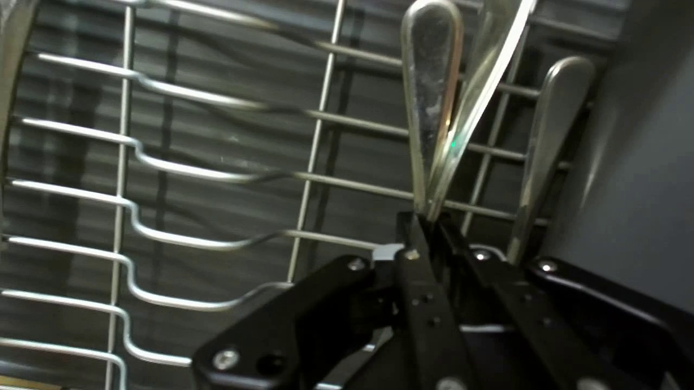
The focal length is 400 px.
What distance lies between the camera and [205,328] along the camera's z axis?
24.5 cm

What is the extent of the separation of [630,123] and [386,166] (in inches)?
4.53

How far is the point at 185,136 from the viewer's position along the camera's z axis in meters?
0.215

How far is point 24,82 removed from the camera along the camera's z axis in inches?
8.12

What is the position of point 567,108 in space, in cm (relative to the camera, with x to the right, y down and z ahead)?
(10.7, -4.3, 19.5)

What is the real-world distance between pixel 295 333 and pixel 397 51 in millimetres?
159

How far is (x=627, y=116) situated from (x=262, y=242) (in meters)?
0.195

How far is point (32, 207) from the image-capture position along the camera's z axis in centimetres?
22.5

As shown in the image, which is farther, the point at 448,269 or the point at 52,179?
the point at 52,179

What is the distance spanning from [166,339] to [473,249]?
205 millimetres

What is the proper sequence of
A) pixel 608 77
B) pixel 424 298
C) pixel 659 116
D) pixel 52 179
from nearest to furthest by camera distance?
pixel 424 298 < pixel 659 116 < pixel 608 77 < pixel 52 179

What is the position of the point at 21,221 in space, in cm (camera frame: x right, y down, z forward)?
(-18.6, 1.4, 22.7)

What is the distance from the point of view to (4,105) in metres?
0.178

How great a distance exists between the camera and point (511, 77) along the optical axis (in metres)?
0.206

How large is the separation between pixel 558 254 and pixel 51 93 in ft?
0.907

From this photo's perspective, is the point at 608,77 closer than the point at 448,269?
No

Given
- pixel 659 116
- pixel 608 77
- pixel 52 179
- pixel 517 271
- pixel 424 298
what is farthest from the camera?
pixel 52 179

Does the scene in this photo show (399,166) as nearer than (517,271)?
No

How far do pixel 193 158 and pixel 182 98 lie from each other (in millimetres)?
32

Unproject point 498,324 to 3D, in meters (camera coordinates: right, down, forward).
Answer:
(0.037, 0.031, 0.098)

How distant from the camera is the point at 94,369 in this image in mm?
246

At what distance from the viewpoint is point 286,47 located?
0.204 meters

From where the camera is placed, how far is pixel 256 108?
21.1 centimetres
